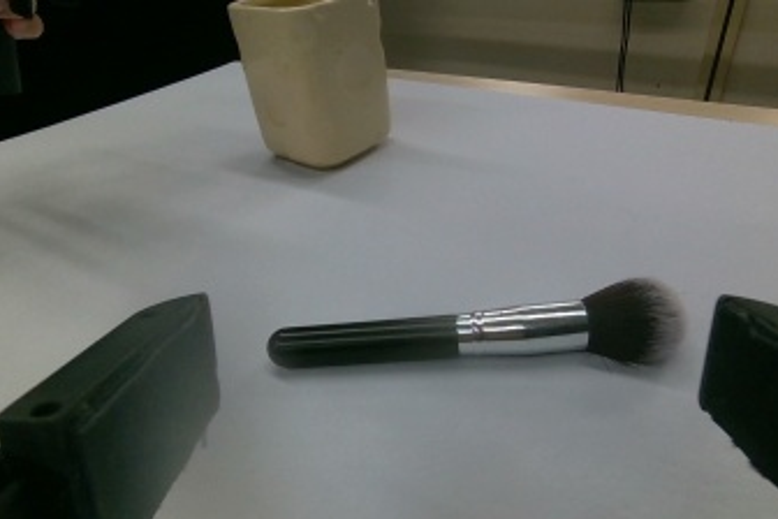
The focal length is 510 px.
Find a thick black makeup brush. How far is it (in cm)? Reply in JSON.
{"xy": [621, 325], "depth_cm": 18.9}
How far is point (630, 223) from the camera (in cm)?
27.5
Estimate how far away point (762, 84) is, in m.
1.239
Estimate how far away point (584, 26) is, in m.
1.357
